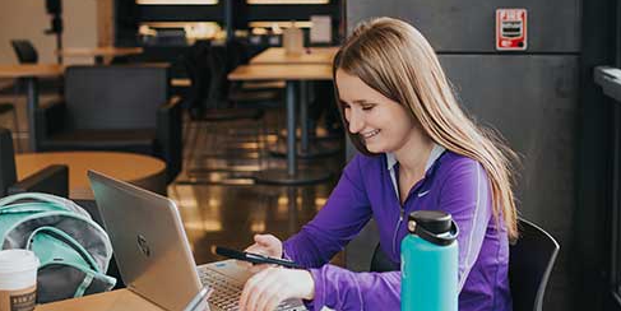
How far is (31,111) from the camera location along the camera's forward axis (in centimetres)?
854

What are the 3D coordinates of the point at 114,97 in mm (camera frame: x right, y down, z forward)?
(-1263, -374, 7441)

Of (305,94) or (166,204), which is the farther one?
(305,94)

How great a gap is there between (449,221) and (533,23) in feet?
7.57

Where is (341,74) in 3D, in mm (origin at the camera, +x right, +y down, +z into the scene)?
(66, -174, 2449)

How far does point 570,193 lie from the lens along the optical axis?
13.6 feet

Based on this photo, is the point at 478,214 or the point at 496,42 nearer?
the point at 478,214

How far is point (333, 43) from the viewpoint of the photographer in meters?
11.4

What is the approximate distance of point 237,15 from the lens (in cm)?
1379

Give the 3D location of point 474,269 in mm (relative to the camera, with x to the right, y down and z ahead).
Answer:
(353, 245, 2427)

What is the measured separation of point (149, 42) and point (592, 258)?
32.6 ft

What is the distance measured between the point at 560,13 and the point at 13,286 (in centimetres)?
253

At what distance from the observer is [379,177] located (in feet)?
8.56

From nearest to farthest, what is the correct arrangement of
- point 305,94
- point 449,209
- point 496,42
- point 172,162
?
point 449,209 < point 496,42 < point 172,162 < point 305,94

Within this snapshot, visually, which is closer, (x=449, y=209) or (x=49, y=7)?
(x=449, y=209)

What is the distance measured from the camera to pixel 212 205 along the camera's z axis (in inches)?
292

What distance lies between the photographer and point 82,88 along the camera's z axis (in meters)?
7.41

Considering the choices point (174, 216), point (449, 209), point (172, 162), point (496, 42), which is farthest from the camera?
point (172, 162)

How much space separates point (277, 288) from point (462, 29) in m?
2.28

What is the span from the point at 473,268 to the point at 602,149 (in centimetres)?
182

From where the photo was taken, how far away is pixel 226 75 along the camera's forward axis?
9.08m

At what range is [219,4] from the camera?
45.2ft

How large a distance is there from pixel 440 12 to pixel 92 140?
3.41 meters
